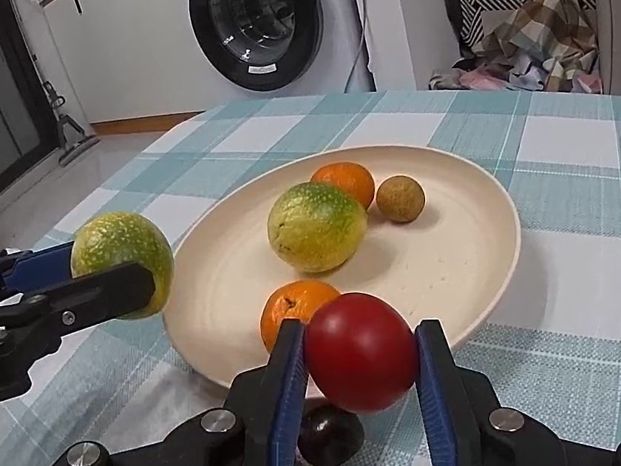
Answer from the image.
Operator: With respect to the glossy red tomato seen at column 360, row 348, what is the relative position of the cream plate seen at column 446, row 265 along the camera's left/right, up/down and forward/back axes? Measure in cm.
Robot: right by 4.6, up by 0.8, forward by 13.0
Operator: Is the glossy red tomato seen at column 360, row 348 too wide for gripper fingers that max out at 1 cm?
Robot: yep
